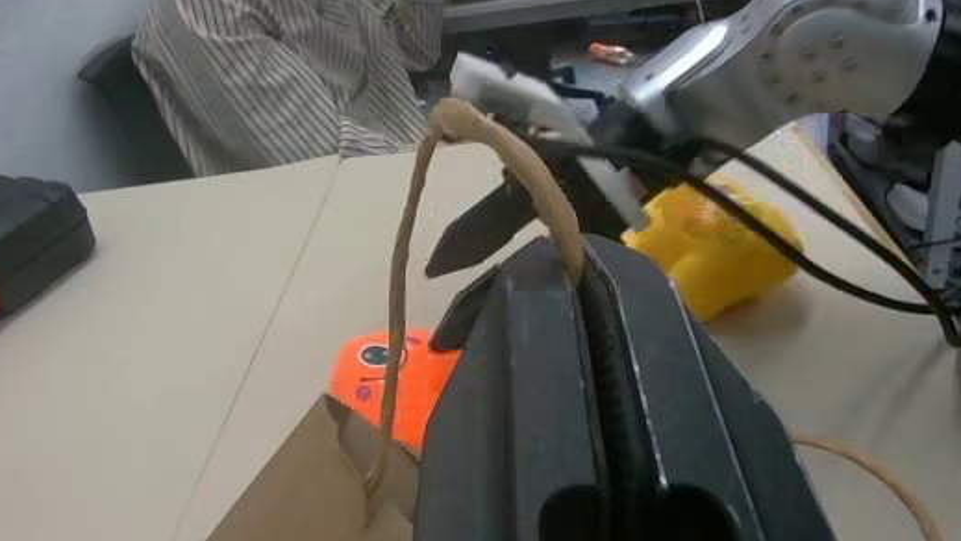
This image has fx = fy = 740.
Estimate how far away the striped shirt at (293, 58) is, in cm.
95.8
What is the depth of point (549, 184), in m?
0.092
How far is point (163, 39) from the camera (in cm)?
87.8
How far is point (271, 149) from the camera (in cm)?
88.8
